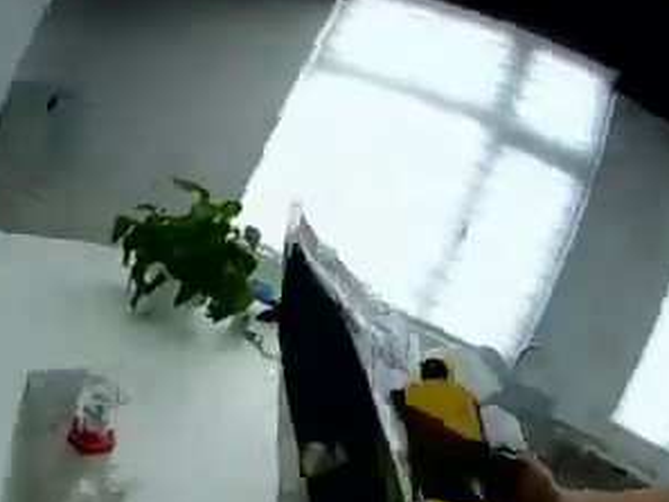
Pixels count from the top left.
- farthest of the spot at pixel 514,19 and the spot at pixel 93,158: The spot at pixel 93,158.
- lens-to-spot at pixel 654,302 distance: 2.2 m.
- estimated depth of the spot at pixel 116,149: 2.9 m.
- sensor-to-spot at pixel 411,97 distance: 2.6 m.
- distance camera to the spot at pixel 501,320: 2.4 m.
